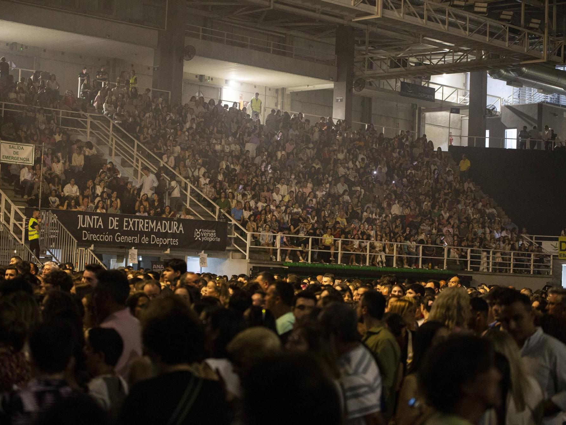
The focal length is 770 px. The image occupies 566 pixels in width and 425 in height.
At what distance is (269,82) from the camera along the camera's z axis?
3593cm

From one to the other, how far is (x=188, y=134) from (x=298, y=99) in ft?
43.7

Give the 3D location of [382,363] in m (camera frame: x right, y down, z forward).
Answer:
(0.67, 1.02, 5.25)

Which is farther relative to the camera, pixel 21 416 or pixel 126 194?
pixel 126 194

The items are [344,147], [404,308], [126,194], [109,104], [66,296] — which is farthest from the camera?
[344,147]

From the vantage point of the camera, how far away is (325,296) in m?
6.61

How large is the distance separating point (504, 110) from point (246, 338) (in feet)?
144

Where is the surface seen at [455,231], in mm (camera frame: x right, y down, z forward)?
(6515, 708, 29100)

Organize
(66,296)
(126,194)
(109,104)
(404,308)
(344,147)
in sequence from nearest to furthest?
1. (66,296)
2. (404,308)
3. (126,194)
4. (109,104)
5. (344,147)

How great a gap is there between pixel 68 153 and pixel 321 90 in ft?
67.6

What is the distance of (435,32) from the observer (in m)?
26.8

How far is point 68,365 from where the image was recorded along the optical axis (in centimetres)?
378

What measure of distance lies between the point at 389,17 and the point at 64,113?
10.8m

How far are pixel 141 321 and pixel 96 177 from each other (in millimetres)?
17895

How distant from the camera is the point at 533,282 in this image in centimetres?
2831

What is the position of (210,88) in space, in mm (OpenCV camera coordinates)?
(-3358, -5715, 35630)

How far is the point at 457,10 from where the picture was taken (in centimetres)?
2721

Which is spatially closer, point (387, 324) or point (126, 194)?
point (387, 324)

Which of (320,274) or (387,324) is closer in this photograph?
(387,324)

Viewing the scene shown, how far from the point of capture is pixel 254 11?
3224cm

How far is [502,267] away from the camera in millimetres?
28613

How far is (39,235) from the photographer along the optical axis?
1760 cm

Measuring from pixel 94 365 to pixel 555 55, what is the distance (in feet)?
94.1
